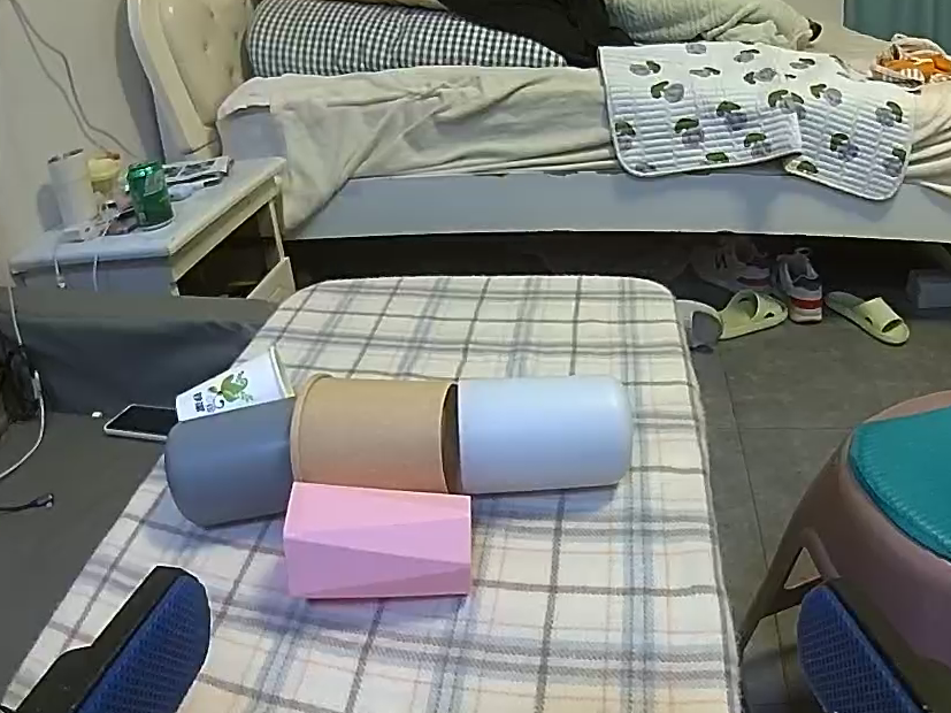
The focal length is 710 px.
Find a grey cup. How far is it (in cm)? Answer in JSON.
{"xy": [227, 459], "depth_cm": 40.8}
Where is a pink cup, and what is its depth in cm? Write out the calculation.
Position in the image: (378, 542)
Edge pixels: (283, 542), (470, 542)
Span in the image = 470 − 283 = 187 px
Real span ≈ 9.6 cm
Depth = focal length × real span ÷ span in the image = 710 × 9.6 ÷ 187 = 36.4 cm
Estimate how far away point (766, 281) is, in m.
1.68
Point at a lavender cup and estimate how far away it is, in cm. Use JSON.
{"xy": [543, 432], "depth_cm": 41.3}
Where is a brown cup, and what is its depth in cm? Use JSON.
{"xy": [373, 432], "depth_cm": 39.2}
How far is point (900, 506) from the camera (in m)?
0.46
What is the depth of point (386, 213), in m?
1.53
